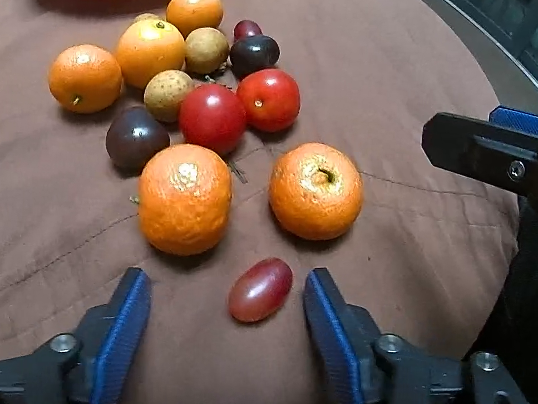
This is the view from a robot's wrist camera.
[INFO] the small red grape width, estimated: 1.8 cm
[INFO] the small red grape tip-to-tip length: 2.8 cm
